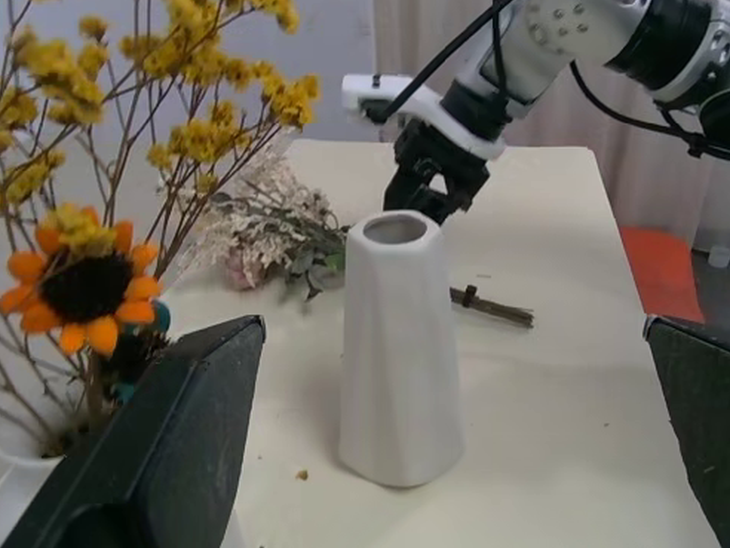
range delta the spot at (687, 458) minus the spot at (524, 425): -26.3 cm.
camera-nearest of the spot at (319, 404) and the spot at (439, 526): The spot at (439, 526).
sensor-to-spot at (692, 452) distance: 8.4 cm.
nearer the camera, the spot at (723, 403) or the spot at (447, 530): The spot at (723, 403).
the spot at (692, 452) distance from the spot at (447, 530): 23.6 cm.
